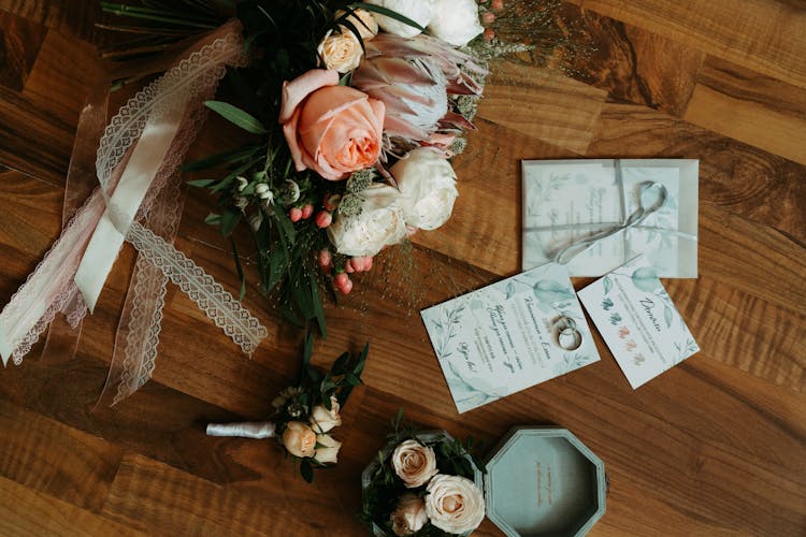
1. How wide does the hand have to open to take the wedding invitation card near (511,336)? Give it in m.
0.115 m
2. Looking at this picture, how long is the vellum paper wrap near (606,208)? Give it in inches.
7.2 in
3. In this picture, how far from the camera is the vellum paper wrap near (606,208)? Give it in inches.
36.0 in
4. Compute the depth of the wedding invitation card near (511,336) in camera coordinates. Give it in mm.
915 mm
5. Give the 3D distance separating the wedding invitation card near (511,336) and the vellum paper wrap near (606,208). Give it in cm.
17.0 cm
